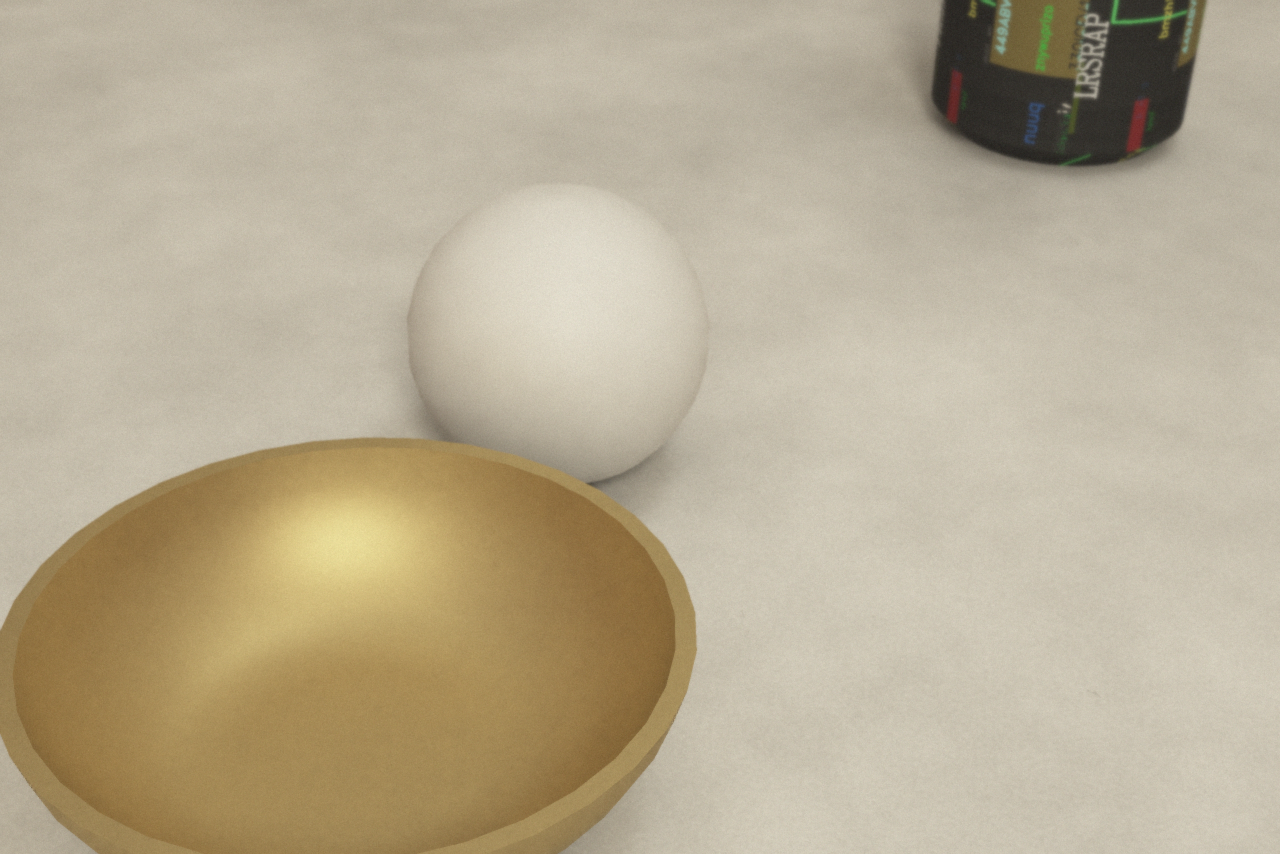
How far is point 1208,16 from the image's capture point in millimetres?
562

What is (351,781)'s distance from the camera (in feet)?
0.881

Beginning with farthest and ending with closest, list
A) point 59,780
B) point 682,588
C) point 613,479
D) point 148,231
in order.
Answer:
point 148,231
point 613,479
point 682,588
point 59,780

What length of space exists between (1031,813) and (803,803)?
0.110ft

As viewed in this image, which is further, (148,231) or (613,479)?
(148,231)

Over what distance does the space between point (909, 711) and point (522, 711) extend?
6.1 centimetres

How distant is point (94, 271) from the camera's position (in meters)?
0.407

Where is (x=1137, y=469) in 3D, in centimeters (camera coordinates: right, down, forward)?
(9.5, 0.8, 35.0)

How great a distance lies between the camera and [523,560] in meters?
0.296

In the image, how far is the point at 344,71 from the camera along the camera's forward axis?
20.03 inches

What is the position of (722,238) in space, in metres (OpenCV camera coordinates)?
(0.019, -0.044, 0.428)

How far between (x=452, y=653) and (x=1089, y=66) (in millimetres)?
240

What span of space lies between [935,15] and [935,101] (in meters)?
0.086

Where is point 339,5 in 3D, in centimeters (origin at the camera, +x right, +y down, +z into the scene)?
(-9.0, -12.6, 55.3)

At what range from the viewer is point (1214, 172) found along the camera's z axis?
0.466 meters

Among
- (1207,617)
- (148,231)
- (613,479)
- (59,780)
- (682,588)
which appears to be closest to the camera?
(59,780)

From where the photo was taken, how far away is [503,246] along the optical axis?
0.311m

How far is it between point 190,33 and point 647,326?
273 millimetres

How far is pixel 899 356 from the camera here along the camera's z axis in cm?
38.4

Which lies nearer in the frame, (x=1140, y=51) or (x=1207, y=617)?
(x=1207, y=617)

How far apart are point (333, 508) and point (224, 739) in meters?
0.044

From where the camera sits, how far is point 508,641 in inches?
11.51

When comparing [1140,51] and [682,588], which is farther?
[1140,51]
